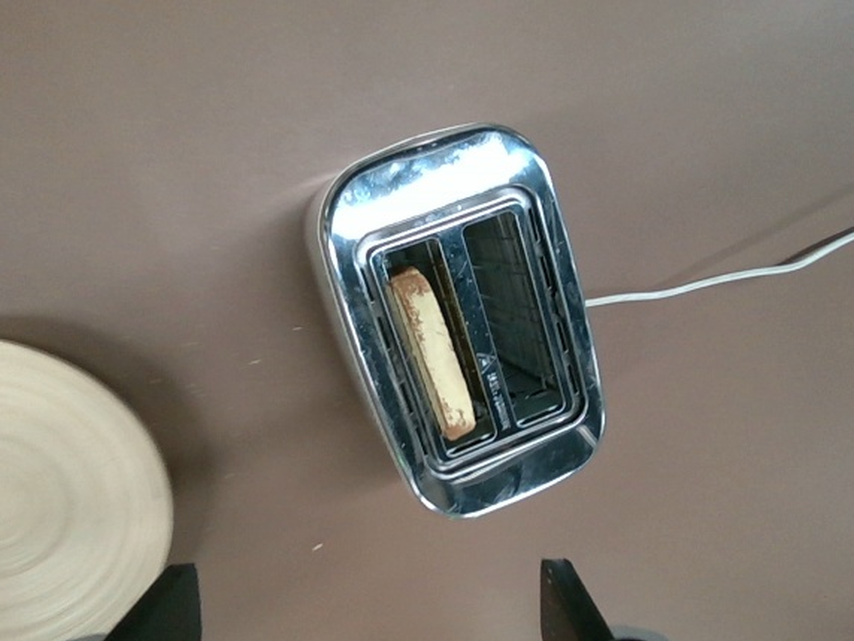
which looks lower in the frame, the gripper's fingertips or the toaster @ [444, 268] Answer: the gripper's fingertips
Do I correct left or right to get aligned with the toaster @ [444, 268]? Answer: right
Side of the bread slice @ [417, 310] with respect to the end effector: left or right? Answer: right
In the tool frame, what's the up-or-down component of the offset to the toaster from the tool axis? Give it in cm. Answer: up: 9
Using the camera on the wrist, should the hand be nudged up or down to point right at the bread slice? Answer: up
